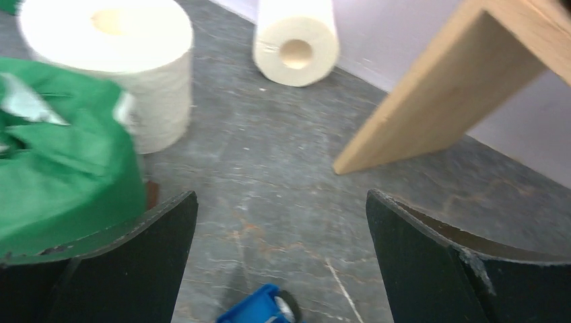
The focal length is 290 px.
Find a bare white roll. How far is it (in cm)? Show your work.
Location: (296, 40)
Endpoints: (254, 43), (339, 43)
Size in pixels = 339 − 254 = 85 px
Real size ≈ 9.8 cm
Distance = focal length × real size / size in pixels = 290 × 9.8 / 85 = 33.4 cm
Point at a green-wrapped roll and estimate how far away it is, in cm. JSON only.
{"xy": [72, 188], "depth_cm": 13.2}
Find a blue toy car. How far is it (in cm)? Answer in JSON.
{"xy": [270, 306], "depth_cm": 21.9}
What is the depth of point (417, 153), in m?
0.382
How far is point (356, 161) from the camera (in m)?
0.315
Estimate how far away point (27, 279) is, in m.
0.051
